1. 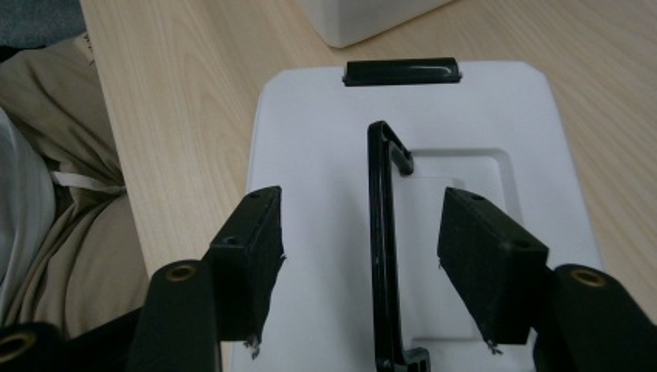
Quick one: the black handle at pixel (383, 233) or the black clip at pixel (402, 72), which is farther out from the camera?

black clip

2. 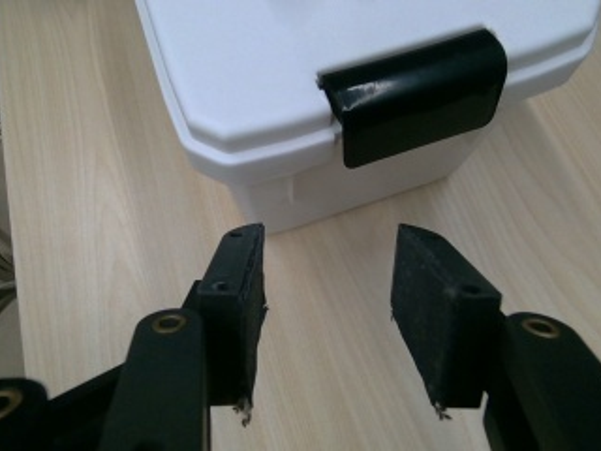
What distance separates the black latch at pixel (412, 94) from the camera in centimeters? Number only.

14.9

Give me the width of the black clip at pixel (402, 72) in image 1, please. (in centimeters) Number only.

1.6

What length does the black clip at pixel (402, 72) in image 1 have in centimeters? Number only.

7.1

